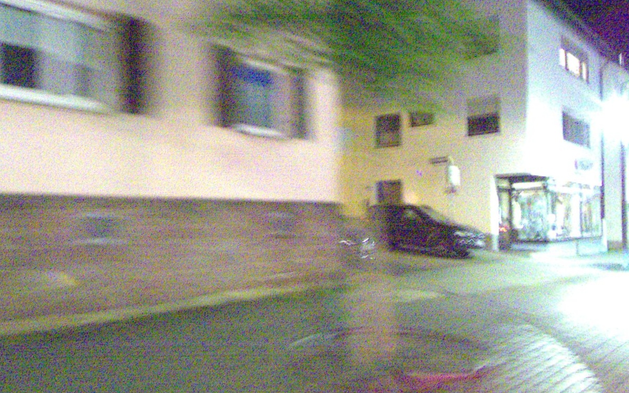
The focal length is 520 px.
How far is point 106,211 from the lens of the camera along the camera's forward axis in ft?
21.3

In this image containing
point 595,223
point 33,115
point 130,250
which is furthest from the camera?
point 595,223

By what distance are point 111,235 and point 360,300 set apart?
13.7 feet

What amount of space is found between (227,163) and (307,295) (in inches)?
103

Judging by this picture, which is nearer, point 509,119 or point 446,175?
point 509,119

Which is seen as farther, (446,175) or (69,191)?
(446,175)

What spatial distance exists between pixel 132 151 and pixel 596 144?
76.9ft

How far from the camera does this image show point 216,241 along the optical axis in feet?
25.8

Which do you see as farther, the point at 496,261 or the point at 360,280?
the point at 496,261

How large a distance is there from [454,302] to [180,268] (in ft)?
14.8

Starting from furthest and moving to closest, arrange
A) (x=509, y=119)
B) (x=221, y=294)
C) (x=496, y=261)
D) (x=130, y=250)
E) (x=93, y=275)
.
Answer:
1. (x=509, y=119)
2. (x=496, y=261)
3. (x=221, y=294)
4. (x=130, y=250)
5. (x=93, y=275)

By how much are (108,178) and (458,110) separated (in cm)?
1652

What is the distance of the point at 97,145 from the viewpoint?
21.3 feet

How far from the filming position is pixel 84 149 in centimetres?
634

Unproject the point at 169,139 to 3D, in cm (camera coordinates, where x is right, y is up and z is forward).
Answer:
(-211, 81, 738)

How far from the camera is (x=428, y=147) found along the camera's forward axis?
21.4 meters

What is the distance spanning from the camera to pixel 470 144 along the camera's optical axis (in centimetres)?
2148

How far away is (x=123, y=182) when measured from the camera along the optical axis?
6748 mm

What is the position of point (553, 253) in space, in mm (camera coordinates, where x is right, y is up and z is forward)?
(8497, -2002, 20157)

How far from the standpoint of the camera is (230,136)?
27.2 ft

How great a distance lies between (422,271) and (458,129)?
30.9 feet

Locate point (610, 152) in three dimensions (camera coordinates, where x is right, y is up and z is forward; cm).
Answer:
(1521, 214, 2964)

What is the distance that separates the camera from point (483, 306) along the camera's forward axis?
863 cm
